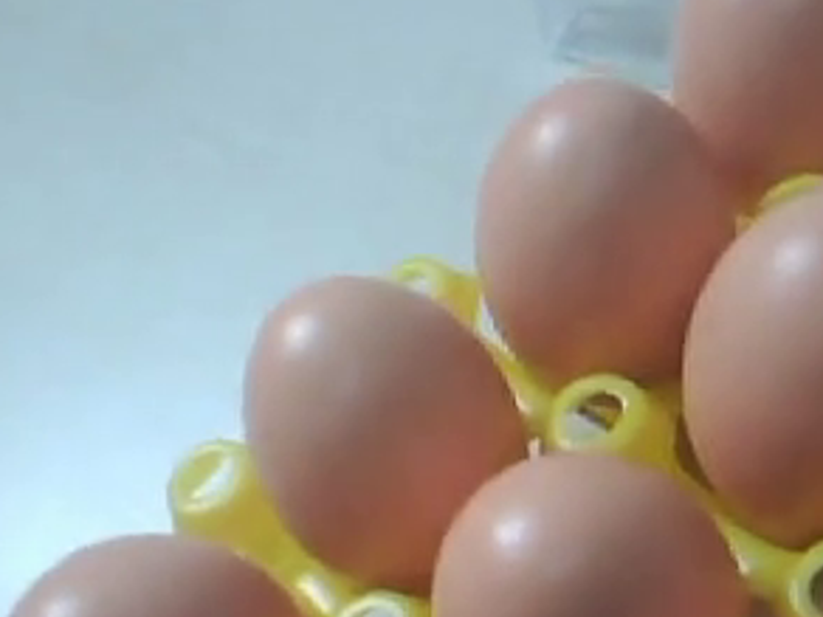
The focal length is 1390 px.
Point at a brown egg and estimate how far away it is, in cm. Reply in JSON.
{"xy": [607, 212], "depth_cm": 21.1}
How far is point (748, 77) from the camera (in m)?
0.226
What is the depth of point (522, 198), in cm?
21.7
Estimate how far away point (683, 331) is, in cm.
22.0
